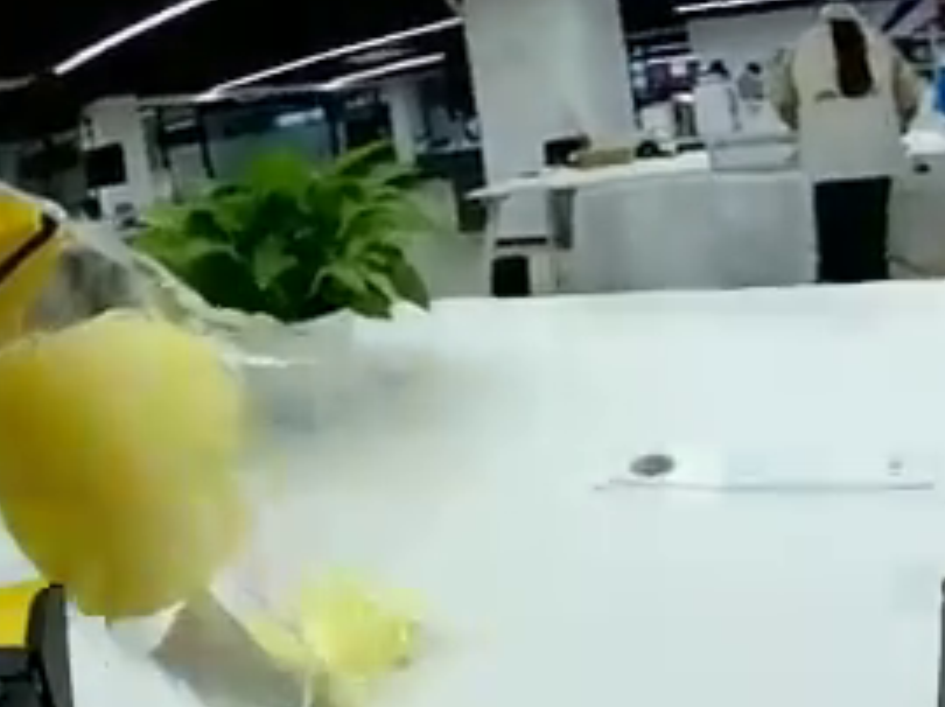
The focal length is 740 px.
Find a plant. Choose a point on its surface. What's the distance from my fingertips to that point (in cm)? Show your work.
Where the fingertips would meet: at (565, 570), depth ≈ 12.8 cm
Plant: at (299, 243), depth ≈ 78.4 cm
Forward = object depth - fingertip depth = 78.4 - 12.8 = 65.6 cm
Right of the fingertips ≈ -23.4 cm
Down from the fingertips ≈ -8.3 cm
Total distance = √(forward² + right² + down²) = √(65.6² + (-23.4)² + (-8.3)²) = 70.1 cm
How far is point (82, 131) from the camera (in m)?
4.75
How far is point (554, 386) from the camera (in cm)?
83.5
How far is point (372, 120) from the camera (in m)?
5.33
